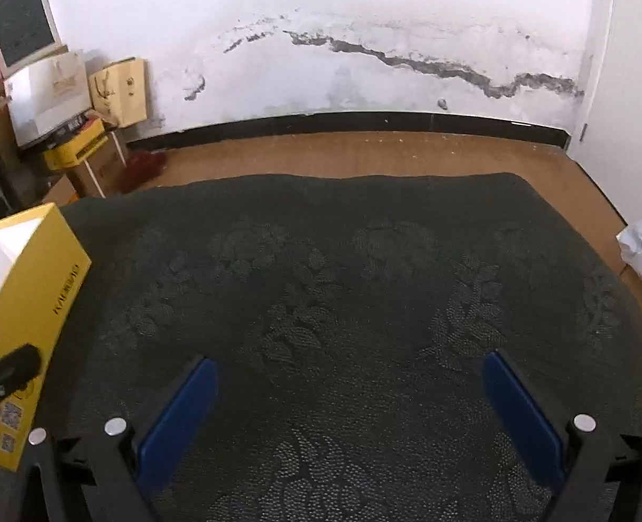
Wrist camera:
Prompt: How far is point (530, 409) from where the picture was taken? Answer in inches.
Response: 2.7 inches or so.

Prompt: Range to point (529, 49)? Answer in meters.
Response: About 1.058 meters.

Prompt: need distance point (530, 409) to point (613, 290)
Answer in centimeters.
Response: The distance is about 34.6 centimeters.

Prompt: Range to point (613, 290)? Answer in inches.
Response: Estimated at 10.4 inches.

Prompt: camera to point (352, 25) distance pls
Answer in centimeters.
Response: That's 113.7 centimeters.

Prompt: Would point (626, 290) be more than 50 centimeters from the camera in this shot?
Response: no

